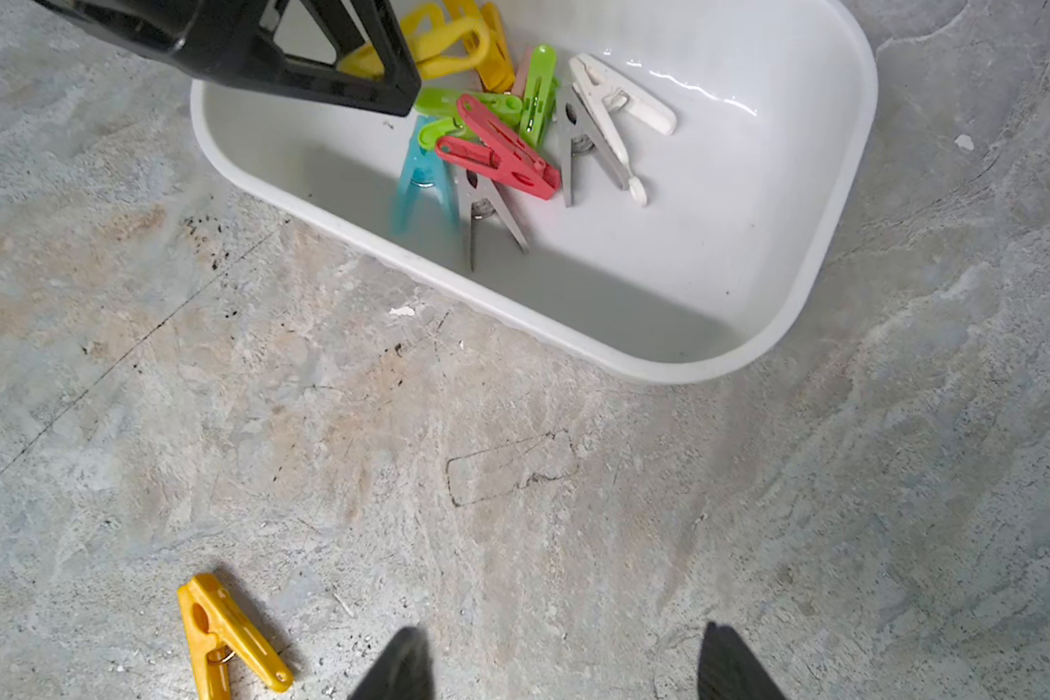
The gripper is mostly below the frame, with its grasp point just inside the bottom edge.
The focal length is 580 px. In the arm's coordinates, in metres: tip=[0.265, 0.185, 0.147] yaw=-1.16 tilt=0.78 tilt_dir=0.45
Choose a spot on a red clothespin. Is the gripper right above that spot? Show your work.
Red clothespin: at (506, 158)
Spot straight below the gripper: (567, 587)
Offset right in the picture ≈ -0.026 m
Offset up in the picture ≈ 0.167 m
Picture right, in the arm's axes = (cos(yaw), sin(yaw)) = (cos(-1.16), sin(-1.16)) = (0.399, -0.917)
Picture up, in the arm's axes = (-sin(yaw), cos(yaw)) = (0.917, 0.399)
Move = offset right × picture right + offset up × picture up = -0.026 × (0.399, -0.917) + 0.167 × (0.917, 0.399) = (0.143, 0.090) m
Target = tip + move = (0.265, 0.185) + (0.143, 0.090) = (0.408, 0.275) m
Length of the move = √(0.143² + 0.090²) = 0.169 m
Lined up (within 0.02 m)? 0.169 ≥ 0.02, so no
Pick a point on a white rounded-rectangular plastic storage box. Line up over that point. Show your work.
White rounded-rectangular plastic storage box: at (667, 287)
Spot straight below the gripper: (567, 587)
Offset right in the picture ≈ 0.046 m
Offset up in the picture ≈ 0.118 m
Picture right, in the arm's axes = (cos(yaw), sin(yaw)) = (cos(-1.16), sin(-1.16)) = (0.399, -0.917)
Picture up, in the arm's axes = (-sin(yaw), cos(yaw)) = (0.917, 0.399)
Move = offset right × picture right + offset up × picture up = 0.046 × (0.399, -0.917) + 0.118 × (0.917, 0.399) = (0.127, 0.005) m
Target = tip + move = (0.265, 0.185) + (0.127, 0.005) = (0.392, 0.190) m
Length of the move = √(0.127² + 0.005²) = 0.127 m
Lined up to begin with (within 0.02 m)? 0.127 ≥ 0.02, so no
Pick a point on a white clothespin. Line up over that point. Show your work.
White clothespin: at (603, 86)
Spot straight below the gripper: (567, 587)
Offset right in the picture ≈ 0.018 m
Offset up in the picture ≈ 0.211 m
Picture right, in the arm's axes = (cos(yaw), sin(yaw)) = (cos(-1.16), sin(-1.16)) = (0.399, -0.917)
Picture up, in the arm's axes = (-sin(yaw), cos(yaw)) = (0.917, 0.399)
Move = offset right × picture right + offset up × picture up = 0.018 × (0.399, -0.917) + 0.211 × (0.917, 0.399) = (0.201, 0.068) m
Target = tip + move = (0.265, 0.185) + (0.201, 0.068) = (0.466, 0.253) m
Length of the move = √(0.201² + 0.068²) = 0.212 m
Lined up to begin with (within 0.02 m)? 0.212 ≥ 0.02, so no
